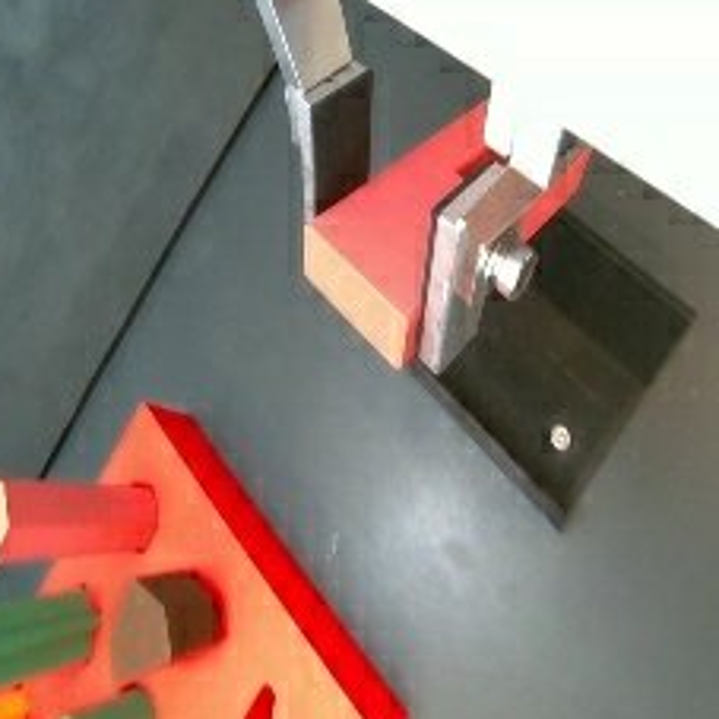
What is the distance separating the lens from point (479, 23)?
0.263 ft

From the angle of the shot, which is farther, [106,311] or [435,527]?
[106,311]

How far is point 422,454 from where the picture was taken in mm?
320

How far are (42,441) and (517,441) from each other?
38.9cm

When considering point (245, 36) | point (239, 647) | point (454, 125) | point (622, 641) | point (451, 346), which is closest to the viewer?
point (451, 346)

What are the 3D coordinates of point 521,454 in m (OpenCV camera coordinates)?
(0.095, 0.042, 0.292)

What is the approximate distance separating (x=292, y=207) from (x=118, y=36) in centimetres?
15.6

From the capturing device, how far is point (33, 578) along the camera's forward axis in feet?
1.38

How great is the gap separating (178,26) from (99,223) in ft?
0.42

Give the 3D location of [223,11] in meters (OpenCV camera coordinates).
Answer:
(-0.104, -0.200, 0.382)

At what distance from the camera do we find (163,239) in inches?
16.14

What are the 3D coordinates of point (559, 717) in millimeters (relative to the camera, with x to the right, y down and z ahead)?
(111, 150, 270)

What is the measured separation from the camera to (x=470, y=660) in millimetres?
291

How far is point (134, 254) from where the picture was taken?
0.41m

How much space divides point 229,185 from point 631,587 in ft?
1.16

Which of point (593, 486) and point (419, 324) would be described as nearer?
point (419, 324)

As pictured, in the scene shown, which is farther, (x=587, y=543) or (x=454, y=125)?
(x=587, y=543)

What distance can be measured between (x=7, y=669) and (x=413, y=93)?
37.6 centimetres

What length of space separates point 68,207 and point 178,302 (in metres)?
0.10

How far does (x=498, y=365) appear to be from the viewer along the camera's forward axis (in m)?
0.30

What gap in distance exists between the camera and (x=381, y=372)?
1.110 feet

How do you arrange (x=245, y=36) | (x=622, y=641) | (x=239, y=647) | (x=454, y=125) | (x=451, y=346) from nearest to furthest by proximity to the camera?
1. (x=451, y=346)
2. (x=454, y=125)
3. (x=622, y=641)
4. (x=239, y=647)
5. (x=245, y=36)

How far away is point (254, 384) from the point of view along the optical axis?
37.1 centimetres
